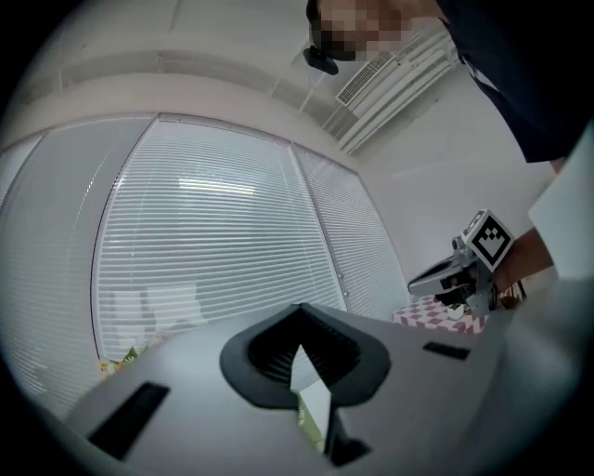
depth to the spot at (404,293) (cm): 111.3
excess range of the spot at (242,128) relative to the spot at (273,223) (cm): 15.4
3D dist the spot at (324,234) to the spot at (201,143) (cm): 88.4
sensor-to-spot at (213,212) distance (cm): 52.2
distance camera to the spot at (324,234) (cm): 80.6
